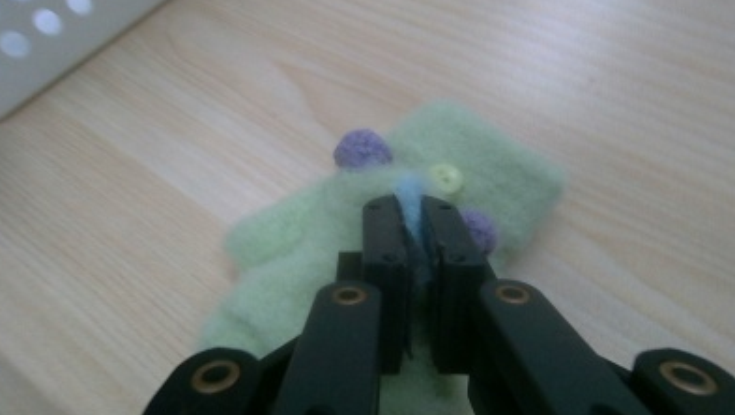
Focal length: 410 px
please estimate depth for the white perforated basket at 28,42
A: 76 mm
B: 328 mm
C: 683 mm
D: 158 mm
D
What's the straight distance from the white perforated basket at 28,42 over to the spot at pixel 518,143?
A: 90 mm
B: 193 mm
B
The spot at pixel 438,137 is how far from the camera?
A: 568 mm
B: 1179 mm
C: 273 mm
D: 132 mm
D
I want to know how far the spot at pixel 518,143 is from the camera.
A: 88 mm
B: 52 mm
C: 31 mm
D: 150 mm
D
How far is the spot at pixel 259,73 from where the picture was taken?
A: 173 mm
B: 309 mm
A
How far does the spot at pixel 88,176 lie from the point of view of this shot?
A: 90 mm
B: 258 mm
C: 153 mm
C
